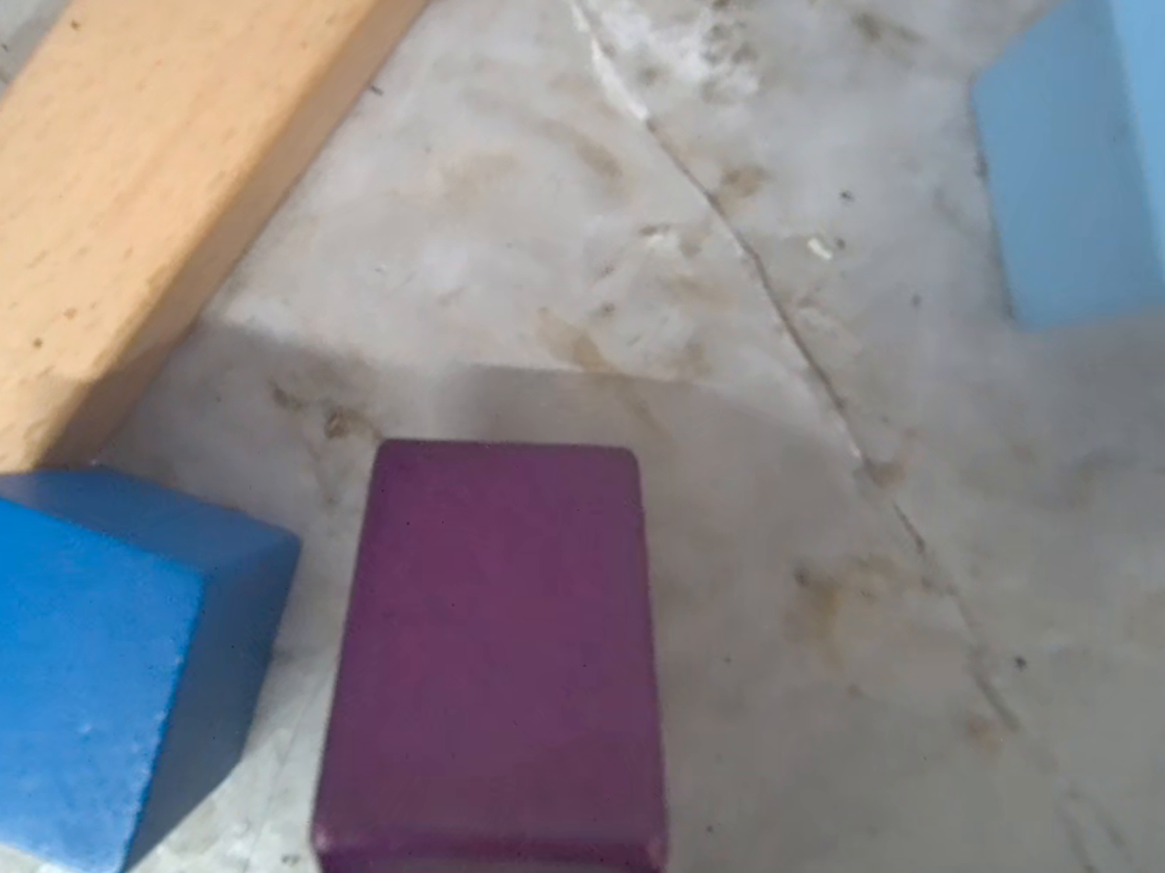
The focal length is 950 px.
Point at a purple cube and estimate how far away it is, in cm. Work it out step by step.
Pixel: (489, 795)
Endpoints: (329, 724), (660, 735)
Apparent size = √((660 - 329)² + (735 - 724)²) = 331 px
True size ≈ 2.9 cm
Distance from the camera = focal length · true size / apparent size = 950 · 2.9 / 331 = 8.3 cm
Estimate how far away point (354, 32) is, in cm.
10.7
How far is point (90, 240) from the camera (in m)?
0.107
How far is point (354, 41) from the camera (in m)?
0.108
